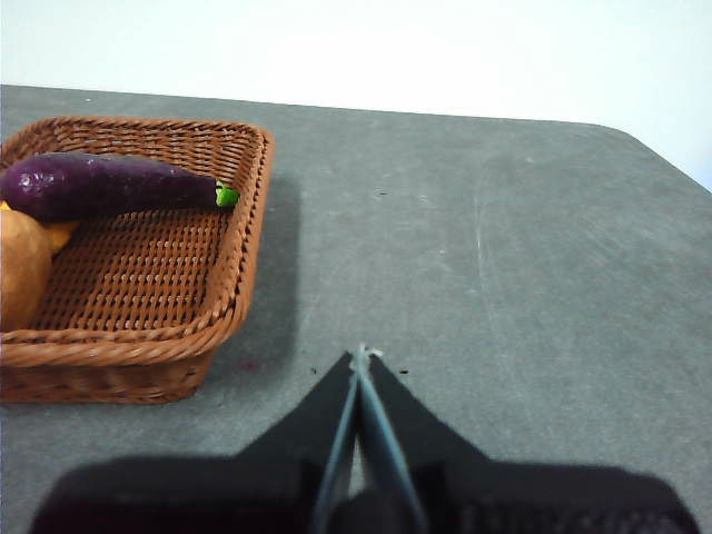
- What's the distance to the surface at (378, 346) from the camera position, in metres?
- About 0.311 metres.
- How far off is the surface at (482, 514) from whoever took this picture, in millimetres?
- About 53 millimetres.
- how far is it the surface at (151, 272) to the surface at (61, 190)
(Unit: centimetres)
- About 7.3 centimetres.
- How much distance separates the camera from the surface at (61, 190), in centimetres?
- About 28.5 centimetres.
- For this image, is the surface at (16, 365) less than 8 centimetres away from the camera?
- No.
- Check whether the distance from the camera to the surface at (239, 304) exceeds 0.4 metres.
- No.
